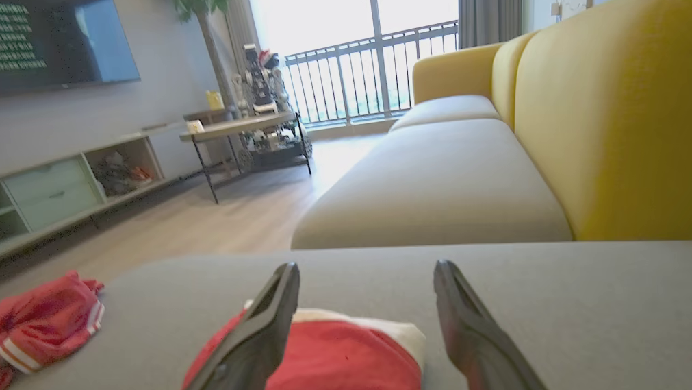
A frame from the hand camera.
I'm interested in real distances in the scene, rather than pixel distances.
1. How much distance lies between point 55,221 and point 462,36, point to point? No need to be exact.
About 3.3 meters apart.
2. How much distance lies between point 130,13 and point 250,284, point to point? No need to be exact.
About 3.2 meters apart.
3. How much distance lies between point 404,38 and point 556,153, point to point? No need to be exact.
About 3.1 meters apart.
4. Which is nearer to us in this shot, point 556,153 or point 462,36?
Point 556,153 is in front.
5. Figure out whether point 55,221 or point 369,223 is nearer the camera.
Point 369,223, by the look of it.
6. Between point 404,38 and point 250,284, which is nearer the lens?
Point 250,284, by the look of it.
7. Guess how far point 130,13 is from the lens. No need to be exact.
Depth: 2.7 meters.
